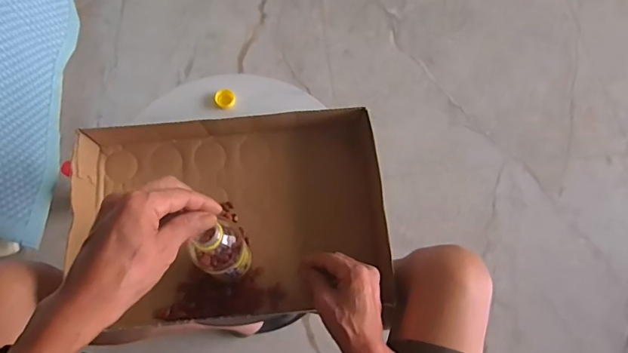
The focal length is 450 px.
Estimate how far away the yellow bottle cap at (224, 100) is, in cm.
74.1
